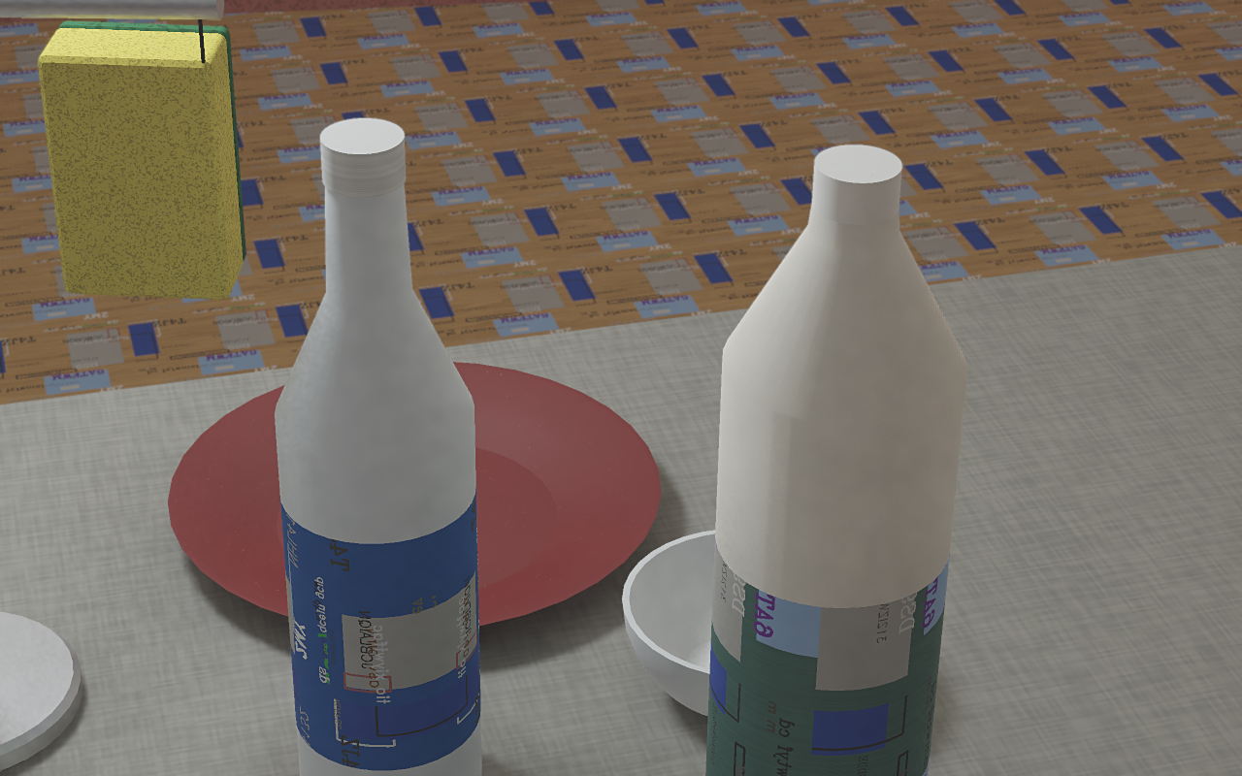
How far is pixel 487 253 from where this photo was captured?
10.567 feet

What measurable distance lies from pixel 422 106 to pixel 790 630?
2782 mm

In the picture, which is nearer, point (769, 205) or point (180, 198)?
point (180, 198)

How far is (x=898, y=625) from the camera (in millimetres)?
899

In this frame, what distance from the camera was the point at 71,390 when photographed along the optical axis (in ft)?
9.558

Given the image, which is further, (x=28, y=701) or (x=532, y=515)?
(x=532, y=515)

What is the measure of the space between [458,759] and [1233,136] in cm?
277.7

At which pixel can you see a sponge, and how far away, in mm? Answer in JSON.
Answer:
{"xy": [144, 159], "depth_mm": 932}

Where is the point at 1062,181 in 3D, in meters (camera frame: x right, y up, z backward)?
(0.613, 0.286, -3.424)

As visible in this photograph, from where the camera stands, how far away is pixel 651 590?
1.105 m

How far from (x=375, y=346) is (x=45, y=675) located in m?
0.275

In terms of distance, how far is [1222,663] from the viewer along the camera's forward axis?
1117mm

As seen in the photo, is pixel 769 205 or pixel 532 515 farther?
pixel 769 205

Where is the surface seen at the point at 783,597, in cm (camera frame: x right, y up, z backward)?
(5.9, -7.6, -89.2)

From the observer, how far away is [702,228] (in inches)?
129.52

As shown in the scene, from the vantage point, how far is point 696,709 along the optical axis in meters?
1.058

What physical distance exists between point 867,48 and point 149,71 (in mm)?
2984

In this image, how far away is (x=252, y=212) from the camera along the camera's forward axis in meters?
3.312
